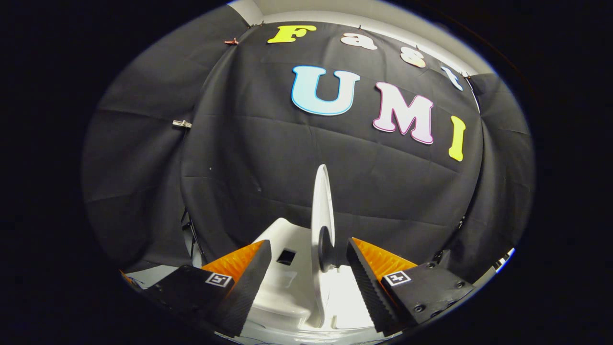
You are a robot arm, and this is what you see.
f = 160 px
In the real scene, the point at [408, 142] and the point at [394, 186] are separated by 26.1 cm, point to point.
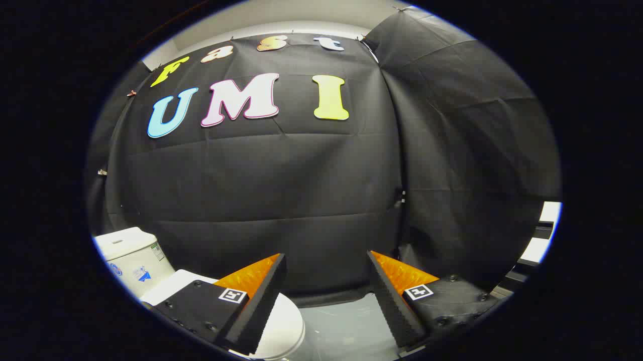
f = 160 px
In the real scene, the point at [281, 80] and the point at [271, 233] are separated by 79.9 cm, point to point.
